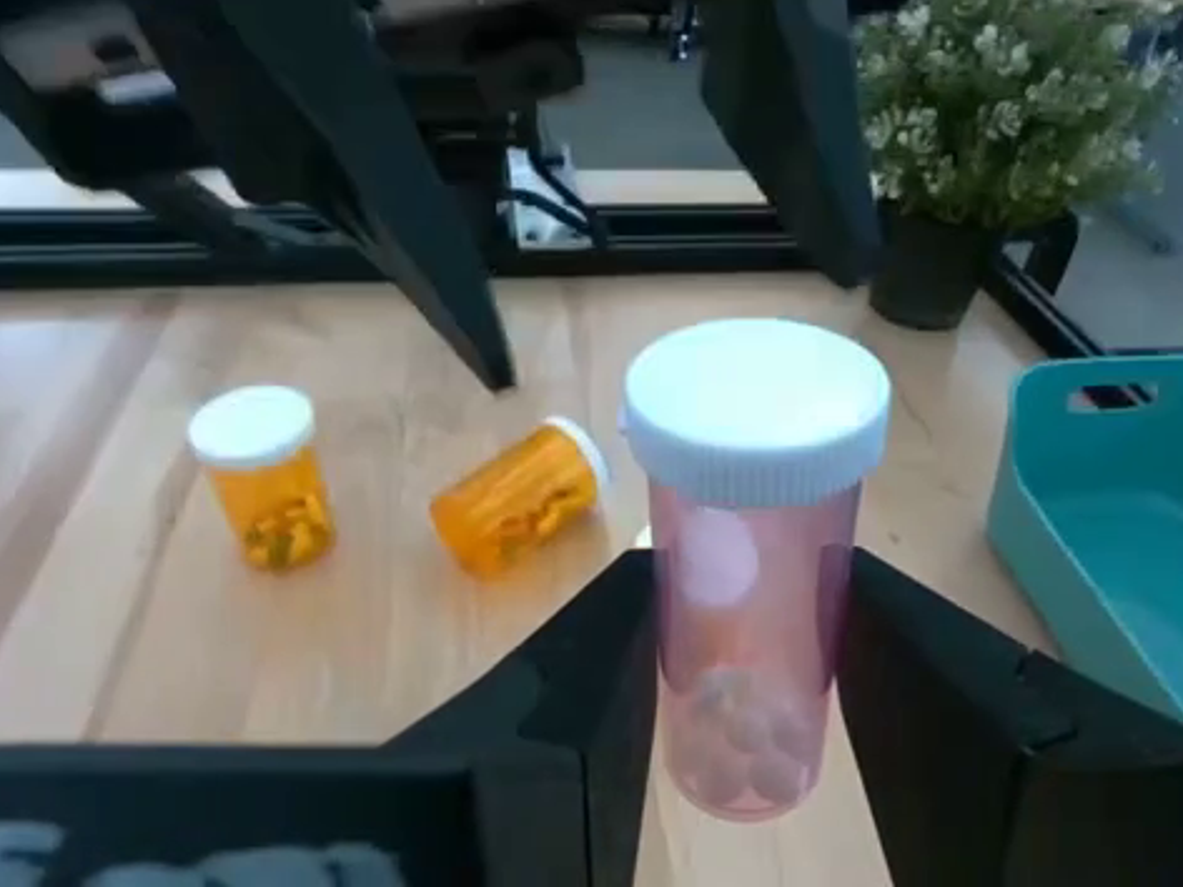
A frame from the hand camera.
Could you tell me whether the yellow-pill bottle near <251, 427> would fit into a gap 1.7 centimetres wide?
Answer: Nope
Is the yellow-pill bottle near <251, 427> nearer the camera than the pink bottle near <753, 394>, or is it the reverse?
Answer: The pink bottle
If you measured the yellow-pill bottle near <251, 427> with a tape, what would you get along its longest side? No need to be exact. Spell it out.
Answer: Eight centimetres
